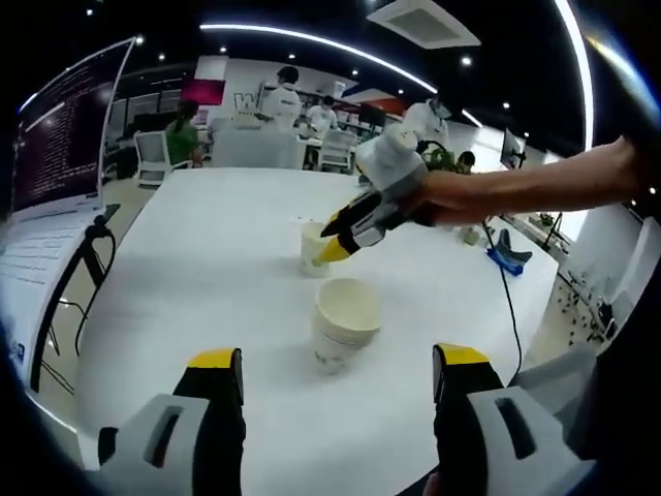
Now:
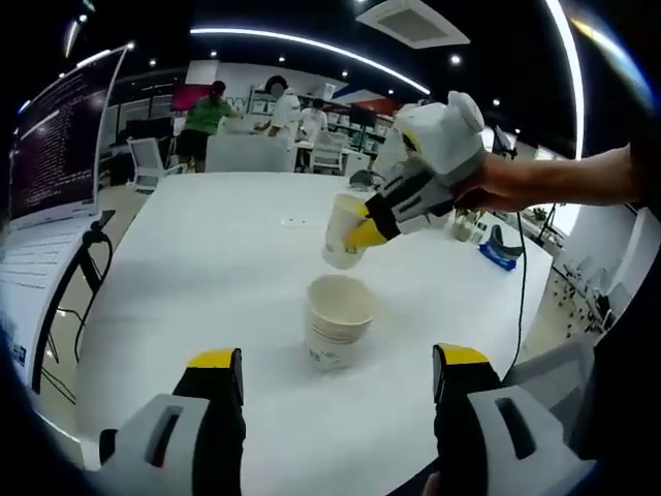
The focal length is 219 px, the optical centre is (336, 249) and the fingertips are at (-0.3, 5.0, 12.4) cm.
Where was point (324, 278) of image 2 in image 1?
[333, 281]
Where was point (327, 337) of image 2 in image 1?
[335, 341]
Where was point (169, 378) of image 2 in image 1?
[171, 376]
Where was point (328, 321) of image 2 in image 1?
[336, 325]
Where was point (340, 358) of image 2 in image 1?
[345, 361]
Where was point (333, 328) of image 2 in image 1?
[341, 332]
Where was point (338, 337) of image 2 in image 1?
[344, 341]
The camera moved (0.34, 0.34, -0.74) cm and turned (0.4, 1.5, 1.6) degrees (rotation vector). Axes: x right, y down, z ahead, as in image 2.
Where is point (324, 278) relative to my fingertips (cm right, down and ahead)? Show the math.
In image 1: (333, 281)
Lens distortion: small
Without the rotation = (333, 281) rotated by (-0.4, -1.5, -1.6) degrees = (328, 283)
Disparity in y = 283 - 278 = 5 px, too small to triangulate
Depth by eye ≈ 25.1 cm
Right of the camera = (x - centre x) × depth / focal length = (324 - 336) × 25.1 / 219 = -1.4 cm
Down from the camera = (y - centre y) × depth / focal length = (278 - 249) × 25.1 / 219 = 3.3 cm
Offset = (right, down, depth) - fingertips = (-1.4, 3.3, 25.1) - (-0.3, 5.0, 12.4) = (-1.1, -1.7, 12.7) cm
Between the fingers? no
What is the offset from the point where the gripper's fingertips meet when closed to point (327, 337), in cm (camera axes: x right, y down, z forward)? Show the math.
In image 1: (335, 341)
Lens distortion: small
Without the rotation = (335, 341) rotated by (-0.4, -1.5, -1.6) degrees = (332, 343)
Disparity in y = 343 - 337 = 6 px, too small to triangulate
Depth by eye ≈ 21.1 cm
Right of the camera ≈ -0.8 cm
Down from the camera ≈ 8.9 cm
Offset = (right, down, depth) - fingertips = (-0.8, 8.9, 21.1) - (-0.3, 5.0, 12.4) = (-0.5, 3.9, 8.7) cm
Between the fingers? no
